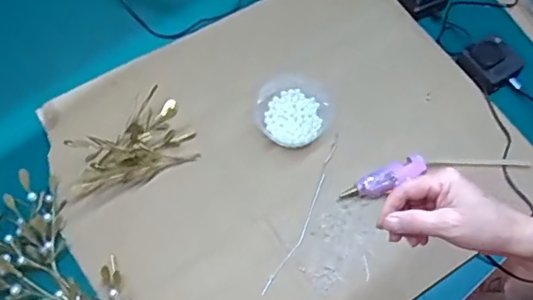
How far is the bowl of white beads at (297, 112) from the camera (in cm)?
73.1
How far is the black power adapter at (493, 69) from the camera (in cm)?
78.4
